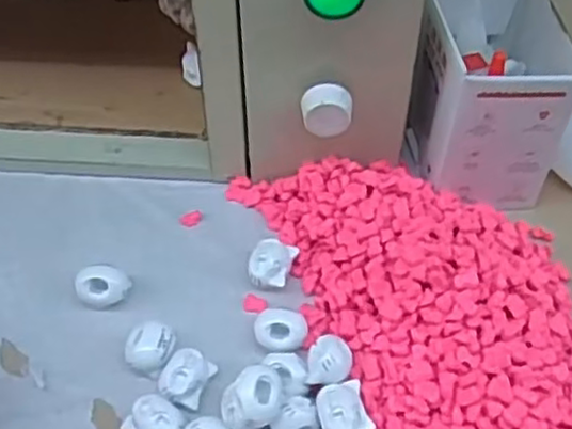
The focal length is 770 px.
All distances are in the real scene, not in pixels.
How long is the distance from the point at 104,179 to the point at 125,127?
1.39 inches

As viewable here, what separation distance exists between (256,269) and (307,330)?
0.041 metres

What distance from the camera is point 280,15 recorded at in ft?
1.193

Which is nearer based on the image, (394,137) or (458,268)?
(458,268)

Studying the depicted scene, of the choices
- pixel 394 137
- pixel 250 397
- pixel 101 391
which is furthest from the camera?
pixel 394 137

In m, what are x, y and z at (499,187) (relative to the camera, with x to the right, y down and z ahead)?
(0.119, -0.015, 0.423)

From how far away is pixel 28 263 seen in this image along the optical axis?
1.362 ft

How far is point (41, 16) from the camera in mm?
538

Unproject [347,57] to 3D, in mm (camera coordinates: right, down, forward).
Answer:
(31, -79, 383)

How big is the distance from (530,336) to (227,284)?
0.155 meters

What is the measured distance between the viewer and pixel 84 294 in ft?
1.274

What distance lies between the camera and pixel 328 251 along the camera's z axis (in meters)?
0.400

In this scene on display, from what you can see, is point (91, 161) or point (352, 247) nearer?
point (352, 247)

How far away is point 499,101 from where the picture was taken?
37.7 cm

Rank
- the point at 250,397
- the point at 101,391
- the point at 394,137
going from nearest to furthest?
1. the point at 250,397
2. the point at 101,391
3. the point at 394,137

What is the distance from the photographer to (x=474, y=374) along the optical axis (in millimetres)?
335

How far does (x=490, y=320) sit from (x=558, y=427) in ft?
0.179

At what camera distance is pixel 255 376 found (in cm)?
32.9

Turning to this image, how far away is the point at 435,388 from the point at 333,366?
0.151ft

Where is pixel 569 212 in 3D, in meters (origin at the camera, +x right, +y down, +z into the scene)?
(0.161, -0.001, 0.432)

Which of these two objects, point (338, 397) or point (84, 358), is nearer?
point (338, 397)

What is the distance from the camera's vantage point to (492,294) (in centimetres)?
36.2

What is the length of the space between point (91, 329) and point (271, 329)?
0.092m
